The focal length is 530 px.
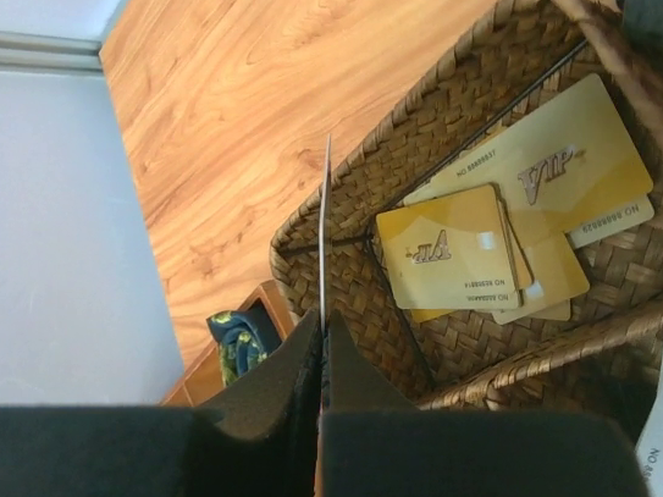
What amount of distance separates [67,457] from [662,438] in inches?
8.44

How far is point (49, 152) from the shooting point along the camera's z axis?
1.944ft

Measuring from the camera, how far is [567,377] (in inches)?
8.67

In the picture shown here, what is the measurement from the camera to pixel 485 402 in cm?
19.1

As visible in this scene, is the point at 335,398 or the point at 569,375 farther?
the point at 569,375

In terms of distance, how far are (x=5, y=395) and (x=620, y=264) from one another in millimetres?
542

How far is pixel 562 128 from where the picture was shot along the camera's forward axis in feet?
0.734

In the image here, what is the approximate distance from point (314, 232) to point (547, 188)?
12.2cm

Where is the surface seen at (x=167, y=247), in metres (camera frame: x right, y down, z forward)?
(-0.169, -0.001, 0.550)

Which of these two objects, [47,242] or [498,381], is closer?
[498,381]

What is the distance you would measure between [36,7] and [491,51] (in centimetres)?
52.3

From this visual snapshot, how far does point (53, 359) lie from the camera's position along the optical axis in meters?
0.542

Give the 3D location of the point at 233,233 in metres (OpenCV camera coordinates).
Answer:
(-0.083, -0.012, 0.452)

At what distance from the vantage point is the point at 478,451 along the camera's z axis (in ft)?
0.104

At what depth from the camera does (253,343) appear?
364 millimetres

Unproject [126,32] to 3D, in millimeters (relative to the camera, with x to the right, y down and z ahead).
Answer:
(-209, -222, 544)

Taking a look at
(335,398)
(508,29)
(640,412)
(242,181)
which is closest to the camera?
(335,398)

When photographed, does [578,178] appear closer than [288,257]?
Yes

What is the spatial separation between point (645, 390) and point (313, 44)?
0.273 metres

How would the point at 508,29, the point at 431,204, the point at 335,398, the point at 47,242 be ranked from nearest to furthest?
the point at 335,398, the point at 508,29, the point at 431,204, the point at 47,242

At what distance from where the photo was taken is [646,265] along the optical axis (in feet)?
0.695

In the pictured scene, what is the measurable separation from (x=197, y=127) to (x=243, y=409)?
42.4cm

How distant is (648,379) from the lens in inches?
8.56
